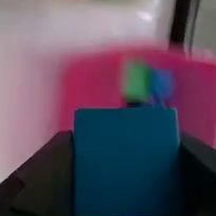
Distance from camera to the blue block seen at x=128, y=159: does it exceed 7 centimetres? yes
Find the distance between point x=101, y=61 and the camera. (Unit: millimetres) About 228 millimetres from the camera.
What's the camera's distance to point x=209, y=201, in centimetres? I'd estimate 7.8 centimetres.
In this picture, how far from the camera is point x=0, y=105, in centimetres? Close to 22.7 centimetres.
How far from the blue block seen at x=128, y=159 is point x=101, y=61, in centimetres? 14.4 centimetres or so.
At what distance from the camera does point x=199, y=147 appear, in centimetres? Estimated at 9.2 centimetres.
